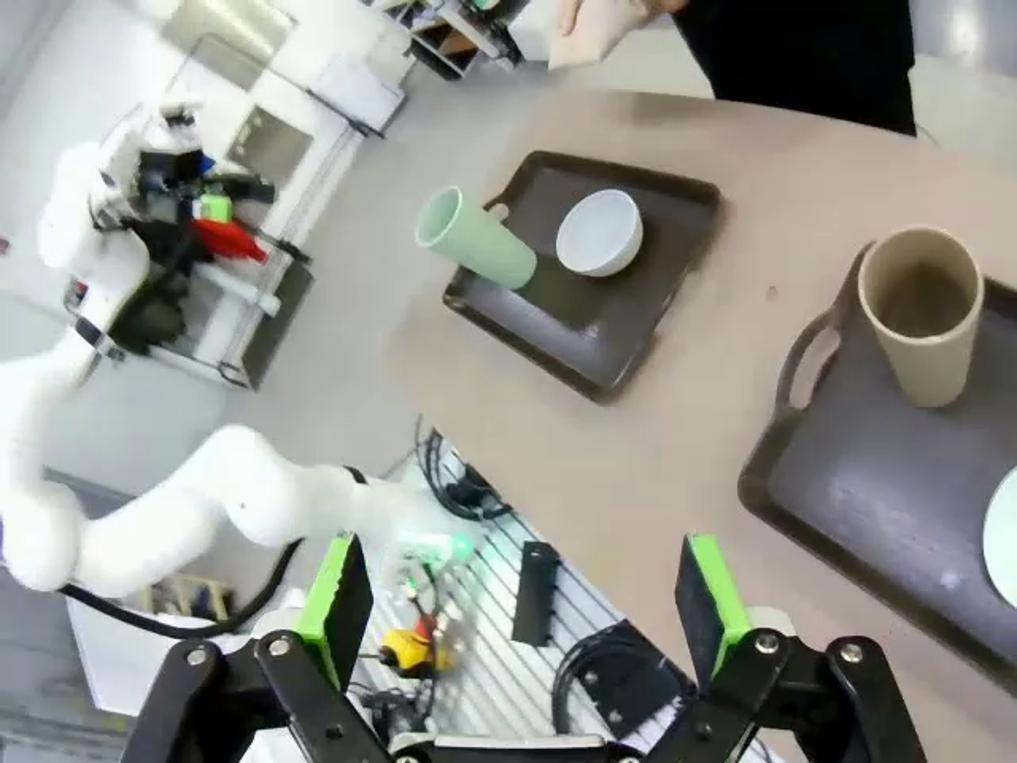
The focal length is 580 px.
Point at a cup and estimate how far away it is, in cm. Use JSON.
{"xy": [456, 229], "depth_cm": 68.2}
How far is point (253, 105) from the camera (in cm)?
315.7
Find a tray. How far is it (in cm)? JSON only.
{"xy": [580, 326], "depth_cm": 70.5}
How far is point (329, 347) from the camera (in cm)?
303.4
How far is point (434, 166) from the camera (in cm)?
292.9
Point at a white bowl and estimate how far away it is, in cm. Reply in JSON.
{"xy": [598, 242], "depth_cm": 68.5}
